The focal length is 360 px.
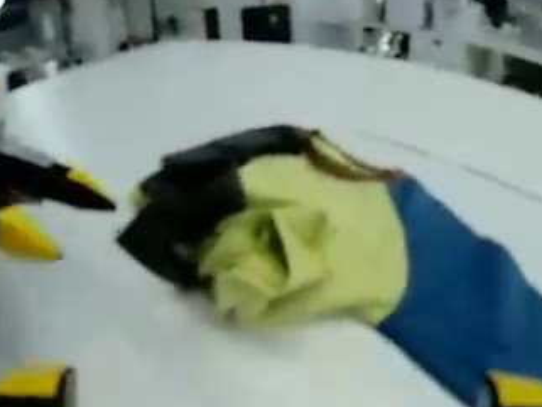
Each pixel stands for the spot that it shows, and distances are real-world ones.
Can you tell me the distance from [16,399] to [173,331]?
0.536 feet

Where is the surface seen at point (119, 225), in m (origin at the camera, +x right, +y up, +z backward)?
(-0.155, -0.022, -0.339)

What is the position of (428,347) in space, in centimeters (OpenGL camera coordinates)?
(10.2, -9.3, -20.2)

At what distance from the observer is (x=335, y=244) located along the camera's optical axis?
0.945 ft

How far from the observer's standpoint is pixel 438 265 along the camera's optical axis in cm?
26.3

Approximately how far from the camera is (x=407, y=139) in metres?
0.482

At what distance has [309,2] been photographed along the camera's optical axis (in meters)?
2.559

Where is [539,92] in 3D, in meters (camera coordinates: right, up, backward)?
(2.324, 0.978, -2.315)

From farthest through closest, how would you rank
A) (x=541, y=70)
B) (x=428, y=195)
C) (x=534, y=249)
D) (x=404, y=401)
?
(x=541, y=70), (x=428, y=195), (x=534, y=249), (x=404, y=401)

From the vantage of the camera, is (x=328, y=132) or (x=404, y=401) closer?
(x=404, y=401)

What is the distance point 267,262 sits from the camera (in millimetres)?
228

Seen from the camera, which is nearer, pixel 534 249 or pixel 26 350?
pixel 26 350

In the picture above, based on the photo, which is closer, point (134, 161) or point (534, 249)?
point (534, 249)

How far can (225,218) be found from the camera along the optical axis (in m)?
0.264

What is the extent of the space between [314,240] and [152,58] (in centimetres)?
133.3

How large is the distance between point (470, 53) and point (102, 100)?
223.0 cm

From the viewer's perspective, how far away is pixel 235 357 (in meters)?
0.211

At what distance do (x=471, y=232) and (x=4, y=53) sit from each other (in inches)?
244.32

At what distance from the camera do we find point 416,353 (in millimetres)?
200

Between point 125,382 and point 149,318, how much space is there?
5.5 cm

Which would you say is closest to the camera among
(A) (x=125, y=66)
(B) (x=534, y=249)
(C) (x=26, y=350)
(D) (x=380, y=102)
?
(C) (x=26, y=350)

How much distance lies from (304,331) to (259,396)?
0.184 ft

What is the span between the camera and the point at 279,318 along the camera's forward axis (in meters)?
0.232
